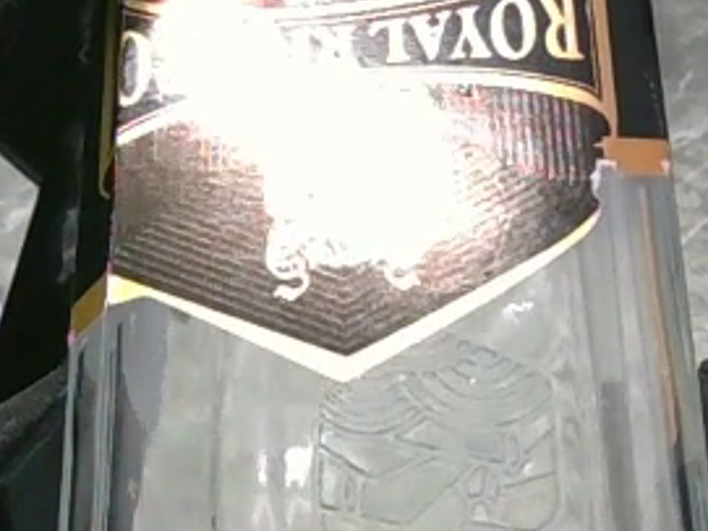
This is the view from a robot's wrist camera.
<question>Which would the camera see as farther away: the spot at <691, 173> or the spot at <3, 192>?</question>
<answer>The spot at <3, 192>.</answer>
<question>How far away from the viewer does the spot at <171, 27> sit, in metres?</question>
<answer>0.124 m.</answer>
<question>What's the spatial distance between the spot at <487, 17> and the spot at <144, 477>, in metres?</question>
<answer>0.057 m.</answer>
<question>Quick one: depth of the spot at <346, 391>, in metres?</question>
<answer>0.111 m.</answer>
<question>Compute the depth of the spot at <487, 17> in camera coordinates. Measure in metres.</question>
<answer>0.117 m.</answer>
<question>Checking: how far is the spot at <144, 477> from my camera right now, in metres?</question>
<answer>0.111 m.</answer>
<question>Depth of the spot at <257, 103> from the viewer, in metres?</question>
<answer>0.119 m.</answer>
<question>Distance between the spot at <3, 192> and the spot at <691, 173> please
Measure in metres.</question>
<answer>0.331 m.</answer>
